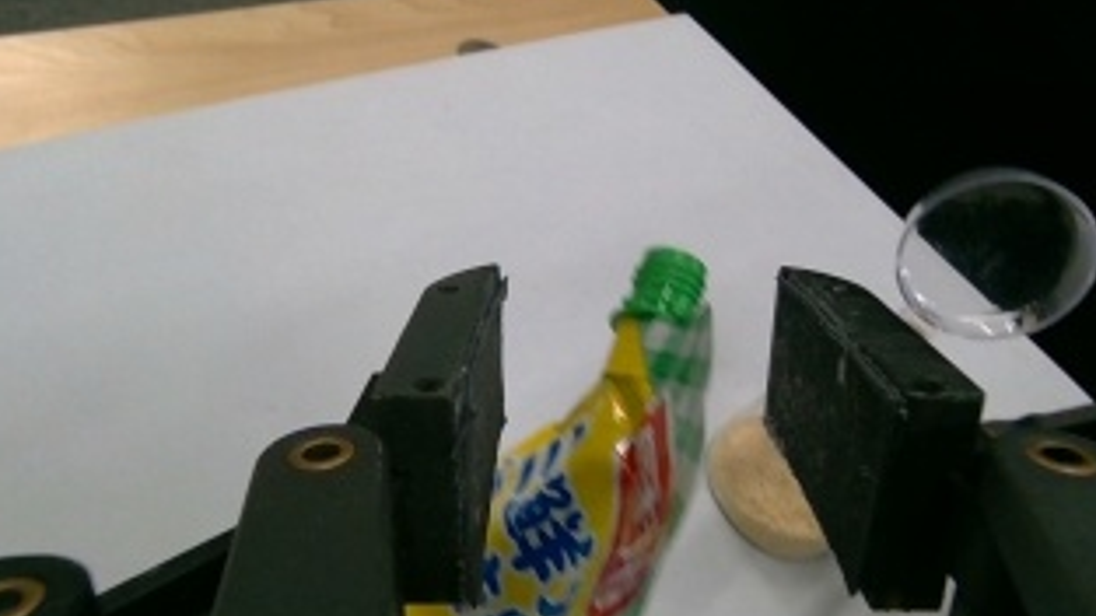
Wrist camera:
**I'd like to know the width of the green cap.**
around 1.5cm

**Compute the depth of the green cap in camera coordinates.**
around 17.2cm

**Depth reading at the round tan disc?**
around 37.3cm

